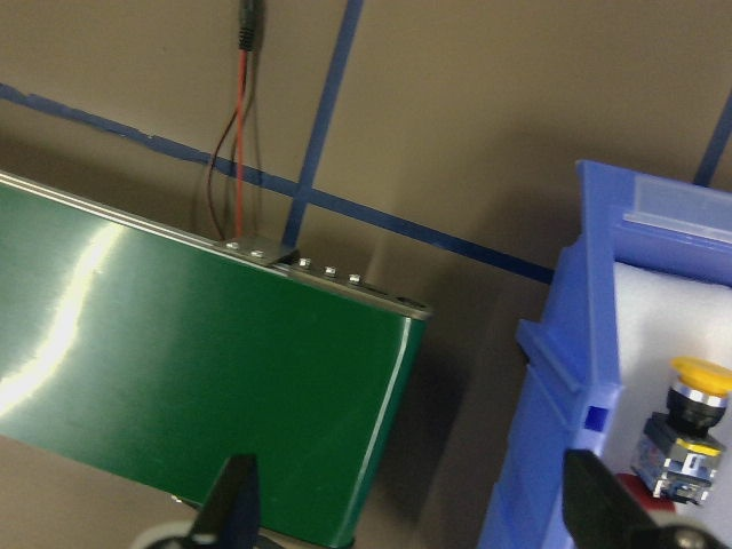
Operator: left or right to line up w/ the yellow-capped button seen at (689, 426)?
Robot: Looks like right.
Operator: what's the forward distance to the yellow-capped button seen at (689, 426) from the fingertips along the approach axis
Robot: 0.137 m in the pointing direction.
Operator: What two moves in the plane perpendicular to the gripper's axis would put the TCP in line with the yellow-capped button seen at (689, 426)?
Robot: Move 0.169 m right and 0.044 m down.
